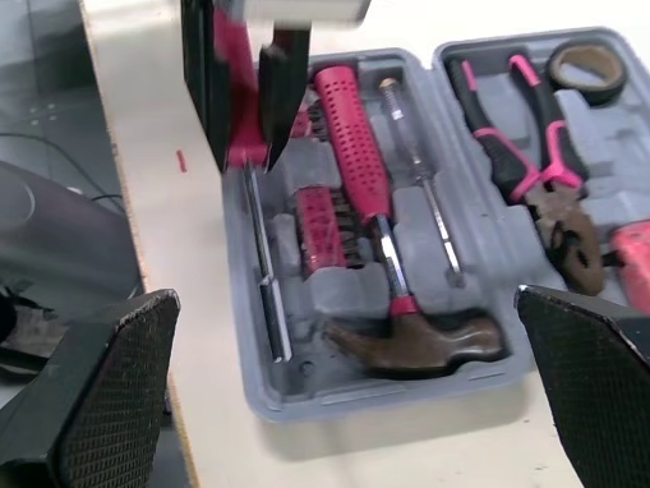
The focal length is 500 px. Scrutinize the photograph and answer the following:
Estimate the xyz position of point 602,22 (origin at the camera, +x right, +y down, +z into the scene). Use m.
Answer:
(0.180, -0.144, 0.331)

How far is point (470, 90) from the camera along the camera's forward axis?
0.927ft

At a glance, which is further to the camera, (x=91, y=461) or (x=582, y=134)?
(x=582, y=134)

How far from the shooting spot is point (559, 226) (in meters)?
0.235

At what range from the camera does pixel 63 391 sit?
0.200 feet

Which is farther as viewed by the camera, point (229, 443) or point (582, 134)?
point (582, 134)

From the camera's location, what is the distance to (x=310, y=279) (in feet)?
0.722

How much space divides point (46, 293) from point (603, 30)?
412 mm

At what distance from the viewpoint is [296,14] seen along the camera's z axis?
127 mm

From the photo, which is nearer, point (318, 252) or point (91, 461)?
point (91, 461)

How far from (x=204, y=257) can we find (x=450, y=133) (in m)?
0.141

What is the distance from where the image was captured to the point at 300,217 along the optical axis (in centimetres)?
23.8

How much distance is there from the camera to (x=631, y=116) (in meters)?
0.280

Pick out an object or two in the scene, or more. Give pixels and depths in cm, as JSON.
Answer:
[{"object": "case", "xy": [432, 395], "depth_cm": 19.4}]

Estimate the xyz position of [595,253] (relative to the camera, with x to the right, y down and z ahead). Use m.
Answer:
(0.123, 0.005, 0.228)

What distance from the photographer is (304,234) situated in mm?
233

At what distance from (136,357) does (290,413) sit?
12.4cm

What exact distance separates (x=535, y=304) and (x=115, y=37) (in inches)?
12.87
